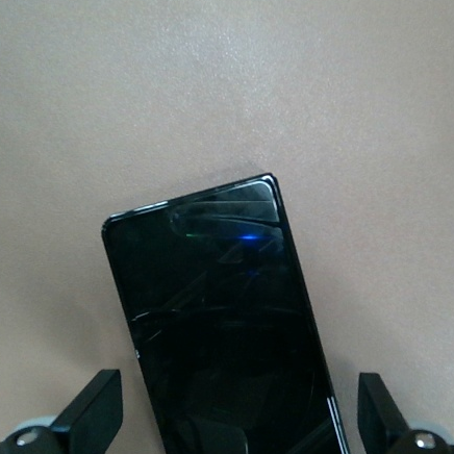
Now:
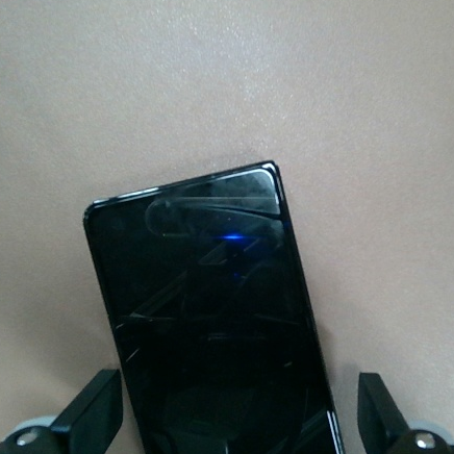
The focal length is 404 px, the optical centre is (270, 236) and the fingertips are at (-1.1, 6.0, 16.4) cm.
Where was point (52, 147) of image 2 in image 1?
[72, 167]
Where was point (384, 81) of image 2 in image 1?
[373, 95]
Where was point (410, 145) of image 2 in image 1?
[400, 153]
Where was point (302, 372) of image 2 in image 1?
[306, 365]
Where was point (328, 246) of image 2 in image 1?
[326, 249]
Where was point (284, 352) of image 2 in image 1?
[287, 348]
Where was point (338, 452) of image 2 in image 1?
[340, 441]
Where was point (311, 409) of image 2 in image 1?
[316, 401]
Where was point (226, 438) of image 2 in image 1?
[242, 426]
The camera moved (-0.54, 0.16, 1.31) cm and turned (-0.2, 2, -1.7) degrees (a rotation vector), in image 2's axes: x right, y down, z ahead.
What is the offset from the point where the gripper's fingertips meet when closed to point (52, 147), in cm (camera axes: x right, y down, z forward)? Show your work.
Same point in image 1: (72, 167)
Lens distortion: small
Without the rotation = (72, 167) rotated by (0.2, -2, 1.7) degrees = (56, 158)
Shift in y = 158 - 147 = 11 px
Pixels from centre = 158 - 236 = -78 px
Depth = (focal length * move down - pixels from centre * move ahead) / shift = (404 * 0.16 - (-78) * 1.31) / 11 = (64.64 - (-102.18)) / 11 = 166.82 / 11 = 15.2 cm
Right of the camera = (x - centre x) * depth / focal length = (52 - 270) * 15.2 / 404 = -8.2 cm
Down from the camera = (y - centre y) * depth / focal length = (147 - 236) * 15.2 / 404 = -3.3 cm
Offset = (right, down, depth) - fingertips = (-8.2, -3.3, 15.2) - (-1.1, 6.0, 16.4) = (-7.1, -9.3, -1.2) cm
Between the fingers? no
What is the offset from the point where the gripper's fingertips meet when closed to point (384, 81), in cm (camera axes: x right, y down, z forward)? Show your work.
Same point in image 1: (373, 95)
Lens distortion: small
Without the rotation = (373, 95) rotated by (0.2, -2, 1.7) degrees = (362, 97)
Shift in x = 362 - 384 = -22 px
Pixels from centre = 362 - 270 = 92 px
Depth = (focal length * move right - pixels from centre * move ahead) / shift = (404 * (-0.54) - 92 * 1.31) / (-22) = (-218.16 - 120.52) / (-22) = -338.68 / (-22) = 15.4 cm
Right of the camera = (x - centre x) * depth / focal length = (384 - 270) * 15.4 / 404 = 4.3 cm
Down from the camera = (y - centre y) * depth / focal length = (81 - 236) * 15.4 / 404 = -5.9 cm
Offset = (right, down, depth) - fingertips = (4.3, -5.9, 15.4) - (-1.1, 6.0, 16.4) = (5.4, -11.9, -1.0) cm
Between the fingers? no
